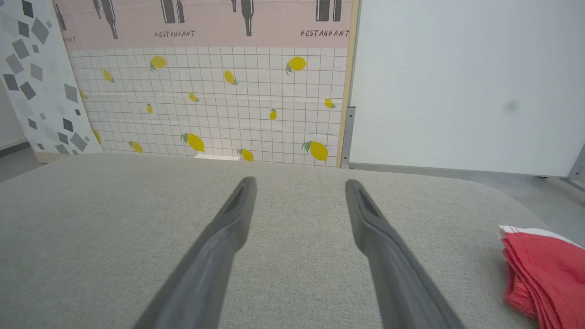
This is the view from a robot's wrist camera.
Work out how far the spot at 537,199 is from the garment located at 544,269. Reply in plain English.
roughly 120.8 centimetres

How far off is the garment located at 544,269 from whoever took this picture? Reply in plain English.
21.1 centimetres.

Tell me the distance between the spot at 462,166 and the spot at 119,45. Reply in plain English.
Roughly 162.8 centimetres.

